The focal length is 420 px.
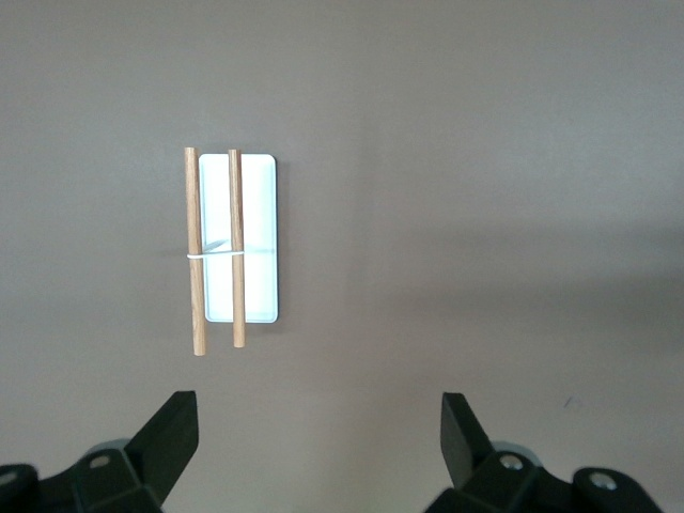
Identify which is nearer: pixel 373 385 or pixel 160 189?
pixel 160 189

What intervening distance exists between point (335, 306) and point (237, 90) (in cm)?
33.0

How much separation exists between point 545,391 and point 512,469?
609 mm

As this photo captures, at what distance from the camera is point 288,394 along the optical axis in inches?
24.93

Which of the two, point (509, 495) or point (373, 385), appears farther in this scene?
point (373, 385)

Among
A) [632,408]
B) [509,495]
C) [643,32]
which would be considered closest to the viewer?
[509,495]

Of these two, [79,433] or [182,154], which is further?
[79,433]

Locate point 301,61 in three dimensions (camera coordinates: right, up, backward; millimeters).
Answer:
(-59, 269, -556)

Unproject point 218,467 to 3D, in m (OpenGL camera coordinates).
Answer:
(-0.202, -0.328, -0.654)

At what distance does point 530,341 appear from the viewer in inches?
24.30

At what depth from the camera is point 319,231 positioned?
0.593 metres

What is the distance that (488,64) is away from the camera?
0.555m

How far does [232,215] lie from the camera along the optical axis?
1.590 ft

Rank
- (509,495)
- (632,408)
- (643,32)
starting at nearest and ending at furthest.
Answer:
1. (509,495)
2. (643,32)
3. (632,408)

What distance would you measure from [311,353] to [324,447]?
0.514ft

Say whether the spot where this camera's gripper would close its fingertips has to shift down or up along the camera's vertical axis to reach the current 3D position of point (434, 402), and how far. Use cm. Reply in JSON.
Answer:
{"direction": "down", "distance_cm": 15.4}

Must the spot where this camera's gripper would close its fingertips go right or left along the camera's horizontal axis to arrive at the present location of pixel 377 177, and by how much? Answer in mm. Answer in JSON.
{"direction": "right", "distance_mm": 56}

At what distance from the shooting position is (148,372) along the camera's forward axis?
0.629 metres

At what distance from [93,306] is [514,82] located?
2.237 ft

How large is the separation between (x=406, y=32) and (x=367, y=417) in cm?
55.5

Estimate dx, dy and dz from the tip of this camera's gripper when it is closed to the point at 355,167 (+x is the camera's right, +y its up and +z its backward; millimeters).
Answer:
(24, 193, -414)

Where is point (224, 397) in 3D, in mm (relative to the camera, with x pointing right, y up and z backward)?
(-185, -209, -635)

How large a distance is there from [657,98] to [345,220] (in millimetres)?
457

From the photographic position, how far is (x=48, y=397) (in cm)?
63.6

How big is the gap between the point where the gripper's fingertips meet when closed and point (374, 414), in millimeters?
507

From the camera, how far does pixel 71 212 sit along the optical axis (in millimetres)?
591

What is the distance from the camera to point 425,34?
1.802 feet
